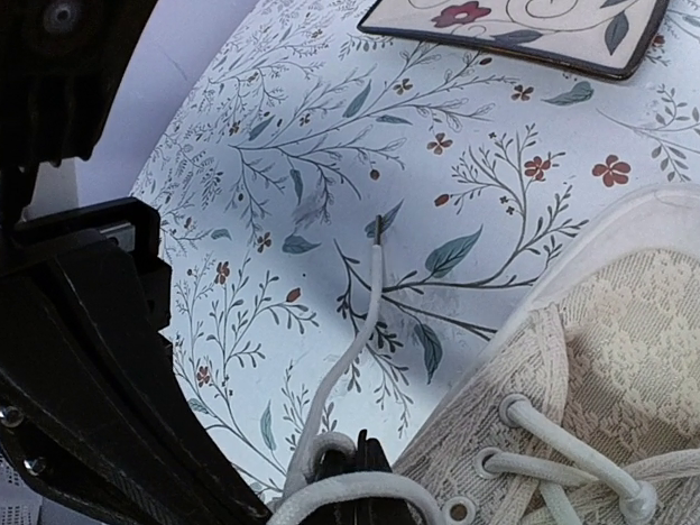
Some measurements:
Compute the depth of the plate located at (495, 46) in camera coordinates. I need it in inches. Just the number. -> 7
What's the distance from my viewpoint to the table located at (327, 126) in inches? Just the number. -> 10
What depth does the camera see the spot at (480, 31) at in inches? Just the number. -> 7
